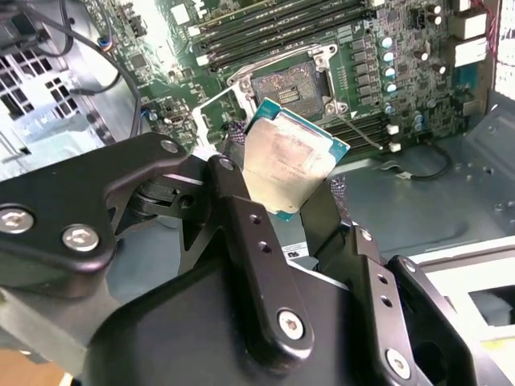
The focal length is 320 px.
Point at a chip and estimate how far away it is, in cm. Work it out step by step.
Pixel: (290, 157)
Endpoints: (245, 140), (319, 184)
Size in the image = sqrt((319 - 245)^2 + (184 - 140)^2) = 86 px
Actual size: about 4.1 cm
Depth = focal length * actual size / size in the image = 320 * 4.1 / 86 = 15.3 cm
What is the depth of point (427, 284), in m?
0.105
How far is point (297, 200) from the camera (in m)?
0.157
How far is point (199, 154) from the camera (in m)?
0.120
